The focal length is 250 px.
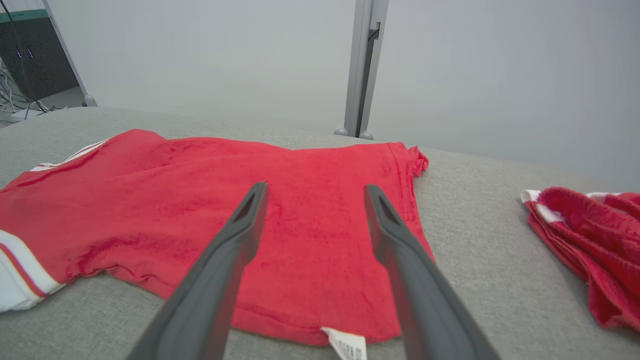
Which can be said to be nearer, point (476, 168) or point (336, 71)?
point (476, 168)

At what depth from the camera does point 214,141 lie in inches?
10.54

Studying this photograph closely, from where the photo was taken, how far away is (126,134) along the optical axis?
28.2cm

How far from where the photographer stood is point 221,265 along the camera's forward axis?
6.7 centimetres

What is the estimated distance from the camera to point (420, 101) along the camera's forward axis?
0.574 m

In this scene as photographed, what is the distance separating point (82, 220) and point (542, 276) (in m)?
0.367

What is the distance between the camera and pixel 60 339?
13.8 centimetres

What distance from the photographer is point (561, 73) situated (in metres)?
0.465

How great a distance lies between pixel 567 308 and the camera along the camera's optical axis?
15.9cm

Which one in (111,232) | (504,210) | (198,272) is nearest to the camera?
(198,272)

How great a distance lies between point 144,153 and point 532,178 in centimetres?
45.8

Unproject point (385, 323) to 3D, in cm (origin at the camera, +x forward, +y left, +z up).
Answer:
(14.1, -4.0, -8.6)

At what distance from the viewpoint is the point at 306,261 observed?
0.168m

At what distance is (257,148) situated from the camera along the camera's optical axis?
265mm

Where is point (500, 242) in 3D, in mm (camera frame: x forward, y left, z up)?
(205, -158, -56)

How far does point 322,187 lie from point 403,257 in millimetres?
144

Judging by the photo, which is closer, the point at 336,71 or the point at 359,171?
the point at 359,171

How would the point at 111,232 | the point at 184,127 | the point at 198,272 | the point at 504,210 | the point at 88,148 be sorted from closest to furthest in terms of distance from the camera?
the point at 198,272
the point at 111,232
the point at 504,210
the point at 88,148
the point at 184,127

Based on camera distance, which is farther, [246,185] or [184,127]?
[184,127]

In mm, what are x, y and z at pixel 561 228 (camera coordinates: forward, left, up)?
(191, -200, -42)

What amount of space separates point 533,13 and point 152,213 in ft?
2.225

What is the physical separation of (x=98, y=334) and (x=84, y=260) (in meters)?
0.054

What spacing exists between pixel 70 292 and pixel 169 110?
0.787 meters
